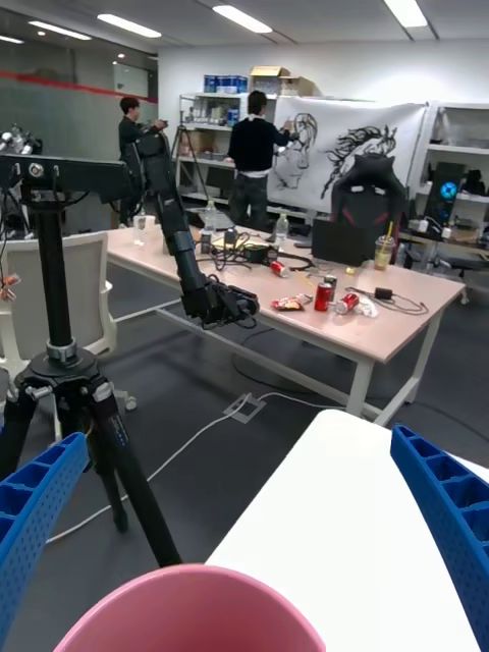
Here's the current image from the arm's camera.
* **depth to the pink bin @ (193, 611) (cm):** 26
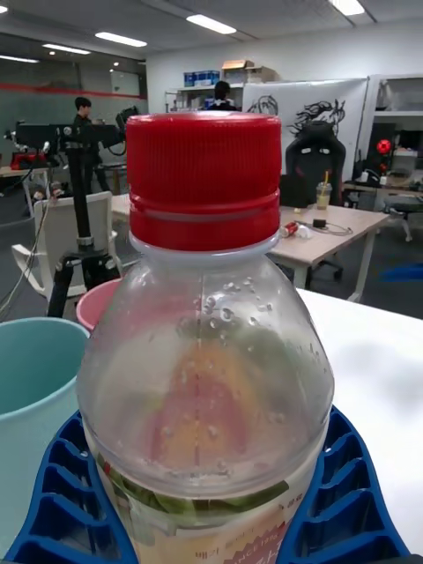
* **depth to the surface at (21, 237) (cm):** 420
